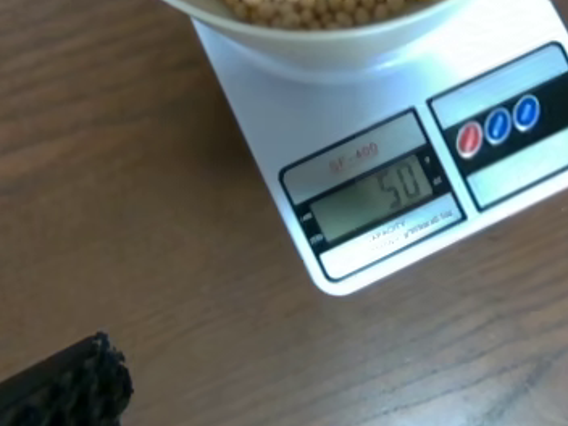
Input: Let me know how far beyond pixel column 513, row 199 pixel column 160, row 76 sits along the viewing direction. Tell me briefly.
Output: 46 mm.
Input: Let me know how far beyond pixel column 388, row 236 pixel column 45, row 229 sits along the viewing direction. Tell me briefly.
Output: 42 mm.
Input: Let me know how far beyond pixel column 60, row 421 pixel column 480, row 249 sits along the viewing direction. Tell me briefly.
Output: 147 mm.
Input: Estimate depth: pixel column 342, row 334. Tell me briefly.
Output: It's about 243 mm away.
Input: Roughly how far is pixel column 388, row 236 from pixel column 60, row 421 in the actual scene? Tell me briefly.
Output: Looks like 161 mm.
